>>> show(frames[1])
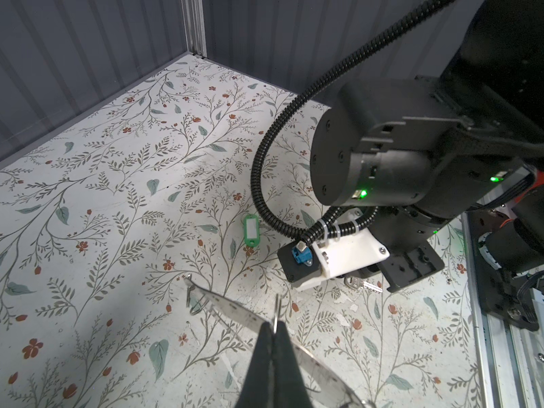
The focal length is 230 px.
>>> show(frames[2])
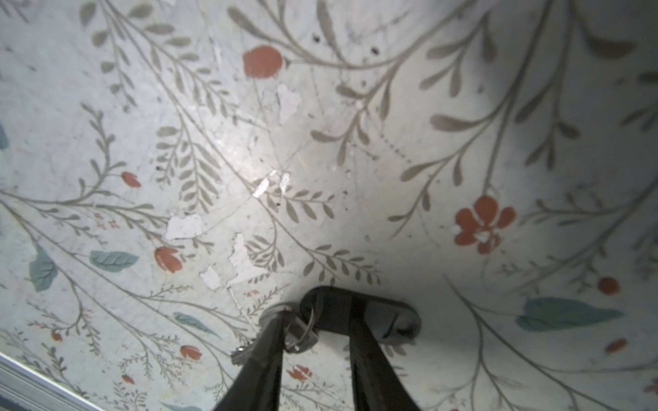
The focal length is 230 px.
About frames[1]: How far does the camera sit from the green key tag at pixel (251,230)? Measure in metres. 0.339
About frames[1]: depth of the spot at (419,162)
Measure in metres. 0.130
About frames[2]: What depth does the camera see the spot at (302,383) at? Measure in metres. 0.120
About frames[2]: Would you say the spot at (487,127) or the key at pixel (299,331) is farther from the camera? key at pixel (299,331)
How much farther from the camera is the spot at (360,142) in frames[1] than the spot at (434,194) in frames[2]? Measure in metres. 0.045
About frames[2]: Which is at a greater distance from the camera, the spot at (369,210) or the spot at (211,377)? spot at (211,377)
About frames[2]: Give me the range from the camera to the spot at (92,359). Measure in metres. 0.132
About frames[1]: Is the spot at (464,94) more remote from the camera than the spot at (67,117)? No
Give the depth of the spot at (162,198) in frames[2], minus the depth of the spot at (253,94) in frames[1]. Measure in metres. -0.469
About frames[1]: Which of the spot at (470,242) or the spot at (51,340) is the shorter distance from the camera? spot at (51,340)
